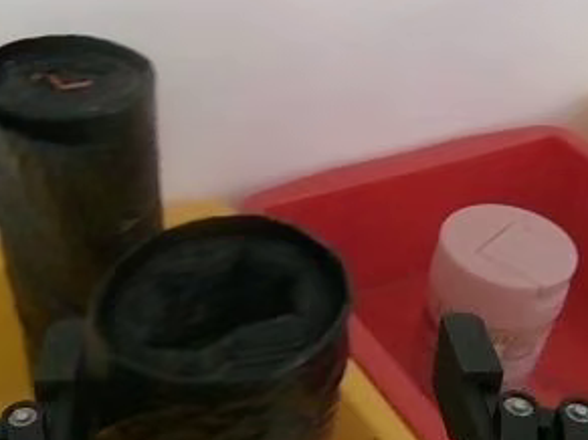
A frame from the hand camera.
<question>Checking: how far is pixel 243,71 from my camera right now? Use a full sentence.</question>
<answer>In this image, the depth of pixel 243,71 is roughly 32.1 centimetres.</answer>
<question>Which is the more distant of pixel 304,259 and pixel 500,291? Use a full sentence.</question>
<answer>Comparing how far pixel 304,259 and pixel 500,291 are from the camera, the farther is pixel 500,291.</answer>
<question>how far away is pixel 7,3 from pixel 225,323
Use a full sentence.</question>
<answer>Measured in 3D, the distance from pixel 225,323 to pixel 7,3 is 17.0 centimetres.</answer>
